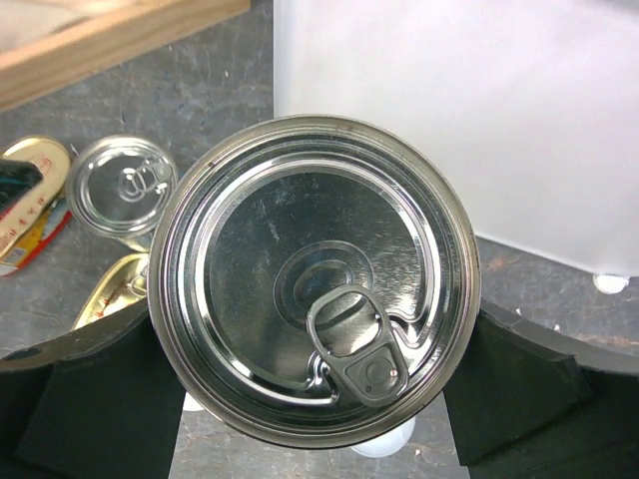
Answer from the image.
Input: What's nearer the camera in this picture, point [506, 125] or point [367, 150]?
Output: point [367, 150]
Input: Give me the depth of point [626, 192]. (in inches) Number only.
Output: 10.9
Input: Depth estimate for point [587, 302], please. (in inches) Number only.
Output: 17.4
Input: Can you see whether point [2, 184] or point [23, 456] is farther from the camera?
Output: point [2, 184]
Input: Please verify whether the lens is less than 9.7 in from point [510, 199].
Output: no
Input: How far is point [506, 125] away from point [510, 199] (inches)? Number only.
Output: 4.3
